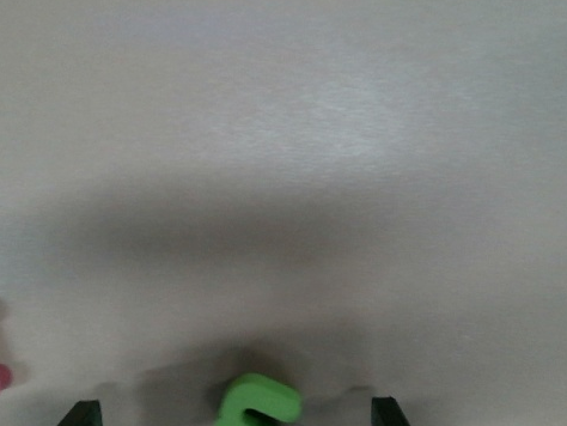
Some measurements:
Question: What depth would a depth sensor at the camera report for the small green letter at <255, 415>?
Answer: Around 14.9 cm

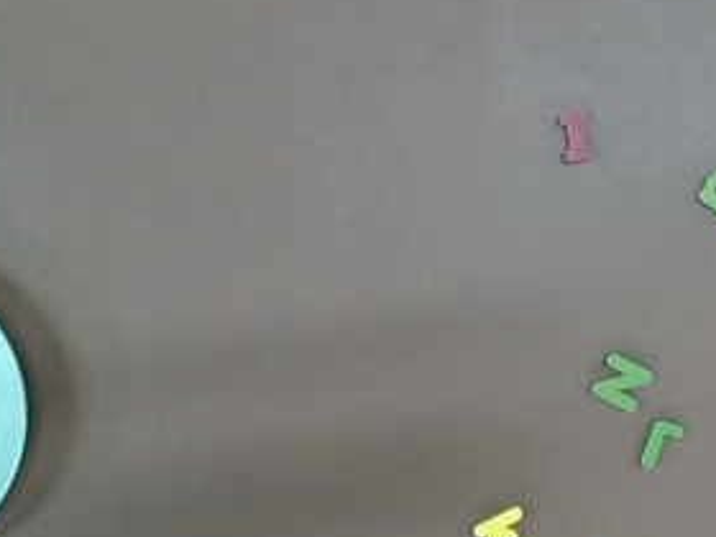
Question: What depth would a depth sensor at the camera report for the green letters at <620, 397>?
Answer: Around 56.0 cm

